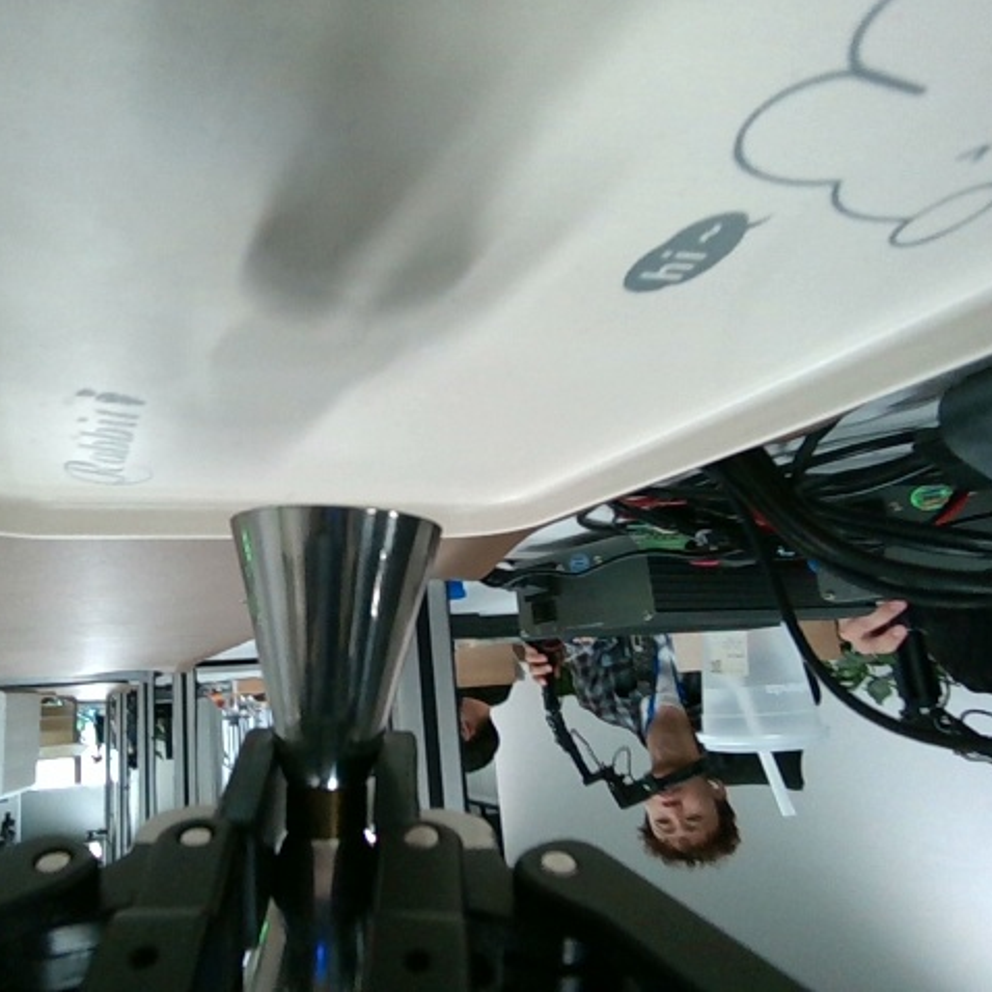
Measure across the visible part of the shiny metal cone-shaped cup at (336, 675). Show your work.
Physical span ≈ 4.9 cm
Opposite edges: (336, 507), (336, 789)
Apparent span = 789 − 507 = 282 px
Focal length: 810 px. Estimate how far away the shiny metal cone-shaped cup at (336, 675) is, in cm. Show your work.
Distance = focal length × physical span / apparent span = 810 × 4.9 / 282 = 14.1 cm
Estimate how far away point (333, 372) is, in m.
0.19
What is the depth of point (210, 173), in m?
0.12
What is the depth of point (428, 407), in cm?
21.9
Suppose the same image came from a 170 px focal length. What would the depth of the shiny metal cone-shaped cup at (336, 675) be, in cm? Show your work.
Distance = focal length × physical span / apparent span = 170 × 4.9 / 282 = 3.0 cm
